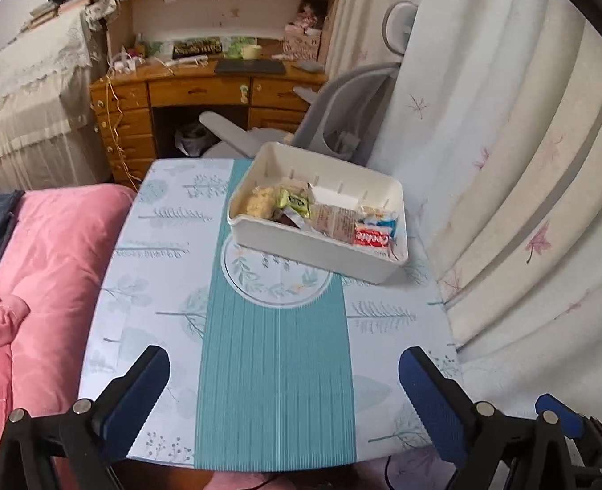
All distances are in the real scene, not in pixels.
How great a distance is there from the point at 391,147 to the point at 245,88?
75.6 cm

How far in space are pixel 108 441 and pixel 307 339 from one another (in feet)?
1.22

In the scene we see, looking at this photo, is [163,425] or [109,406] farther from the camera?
[163,425]

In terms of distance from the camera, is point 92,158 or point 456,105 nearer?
point 456,105

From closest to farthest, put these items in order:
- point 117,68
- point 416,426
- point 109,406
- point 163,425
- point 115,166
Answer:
point 109,406, point 163,425, point 416,426, point 117,68, point 115,166

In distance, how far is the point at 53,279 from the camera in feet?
1.59

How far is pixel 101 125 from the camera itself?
3.415 ft

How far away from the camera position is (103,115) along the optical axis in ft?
3.30

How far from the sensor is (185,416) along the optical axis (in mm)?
296

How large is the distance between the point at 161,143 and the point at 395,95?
123.7 cm

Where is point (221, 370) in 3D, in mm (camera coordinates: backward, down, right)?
(-350, 177, -113)

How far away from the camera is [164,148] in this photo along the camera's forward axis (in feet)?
4.40

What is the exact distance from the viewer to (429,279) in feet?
1.74

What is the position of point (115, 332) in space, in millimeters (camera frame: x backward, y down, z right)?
(-346, 133, -292)

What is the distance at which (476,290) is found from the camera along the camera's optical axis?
413mm

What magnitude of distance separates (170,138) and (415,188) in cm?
136.8

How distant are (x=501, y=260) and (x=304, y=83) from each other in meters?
1.07

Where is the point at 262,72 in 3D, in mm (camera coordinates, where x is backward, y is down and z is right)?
(-1005, -747, -151)

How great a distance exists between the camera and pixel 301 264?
490 mm

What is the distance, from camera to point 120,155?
1219mm

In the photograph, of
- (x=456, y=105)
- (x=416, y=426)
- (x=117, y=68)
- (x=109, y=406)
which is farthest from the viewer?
(x=117, y=68)

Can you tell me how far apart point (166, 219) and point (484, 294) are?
0.61 m

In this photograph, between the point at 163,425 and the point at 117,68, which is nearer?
the point at 163,425
